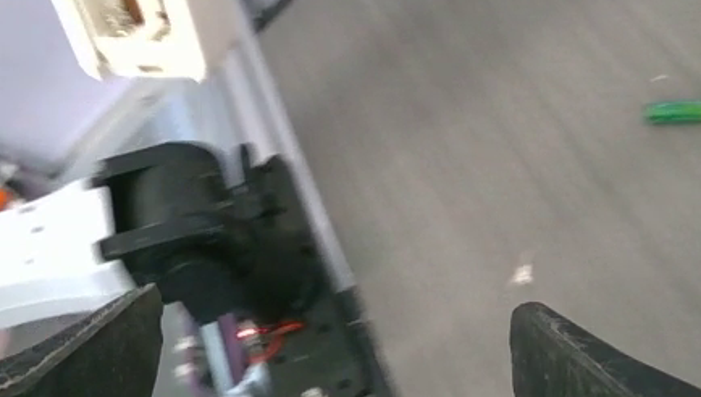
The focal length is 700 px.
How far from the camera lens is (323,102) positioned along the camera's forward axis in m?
0.529

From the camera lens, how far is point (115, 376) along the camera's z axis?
118 millimetres

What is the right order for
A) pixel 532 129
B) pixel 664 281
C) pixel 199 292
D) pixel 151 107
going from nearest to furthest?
pixel 664 281, pixel 199 292, pixel 532 129, pixel 151 107

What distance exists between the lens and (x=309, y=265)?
18.00 inches

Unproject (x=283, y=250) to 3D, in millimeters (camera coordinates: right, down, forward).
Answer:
(-43, 34, 442)

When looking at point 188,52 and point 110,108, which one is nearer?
point 188,52

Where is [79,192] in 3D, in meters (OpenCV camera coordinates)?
(-0.146, -0.003, 0.377)

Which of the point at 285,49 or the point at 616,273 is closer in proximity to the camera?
the point at 616,273

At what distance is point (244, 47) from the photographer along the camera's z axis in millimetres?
607

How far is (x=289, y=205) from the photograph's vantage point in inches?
19.66

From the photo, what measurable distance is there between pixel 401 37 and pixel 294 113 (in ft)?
0.335

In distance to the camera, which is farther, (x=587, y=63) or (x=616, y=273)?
(x=587, y=63)

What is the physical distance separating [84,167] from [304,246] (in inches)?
13.46

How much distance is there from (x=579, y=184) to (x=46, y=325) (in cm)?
50.1

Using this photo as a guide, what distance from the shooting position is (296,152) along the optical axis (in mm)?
528

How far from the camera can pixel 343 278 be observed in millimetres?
460

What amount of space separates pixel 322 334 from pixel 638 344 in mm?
191

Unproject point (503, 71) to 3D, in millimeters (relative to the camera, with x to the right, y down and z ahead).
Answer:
(95, -78, 438)

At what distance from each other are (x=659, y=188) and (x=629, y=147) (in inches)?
1.14

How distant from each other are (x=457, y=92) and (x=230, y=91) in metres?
0.226

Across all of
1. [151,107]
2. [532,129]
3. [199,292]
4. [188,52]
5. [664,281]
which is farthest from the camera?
[151,107]

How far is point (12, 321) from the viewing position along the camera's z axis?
1.218ft

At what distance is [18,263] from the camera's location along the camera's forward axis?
1.159ft
